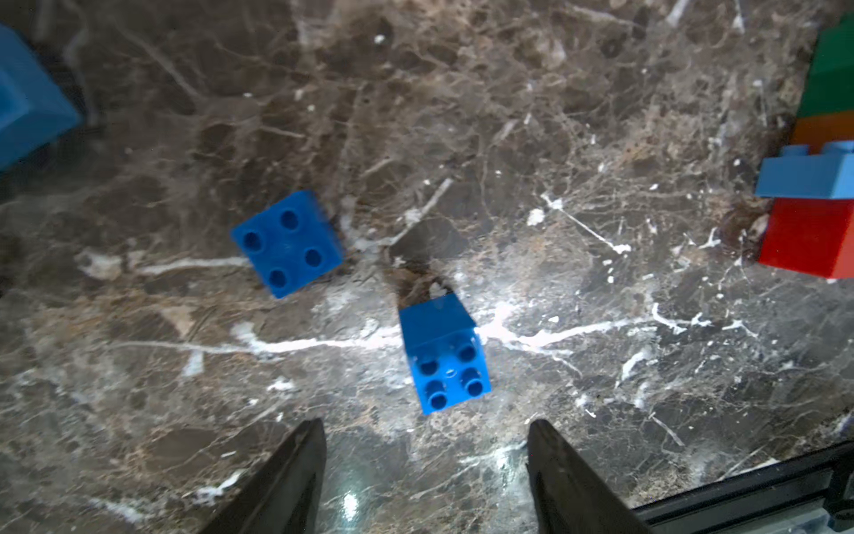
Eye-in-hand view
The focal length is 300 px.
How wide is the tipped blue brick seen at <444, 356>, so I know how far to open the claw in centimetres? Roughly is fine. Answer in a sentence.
That'd be about 3 cm.
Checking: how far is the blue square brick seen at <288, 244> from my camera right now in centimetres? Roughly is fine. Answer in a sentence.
The depth is 12 cm.
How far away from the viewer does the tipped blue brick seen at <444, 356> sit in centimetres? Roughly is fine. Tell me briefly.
Approximately 12 cm.
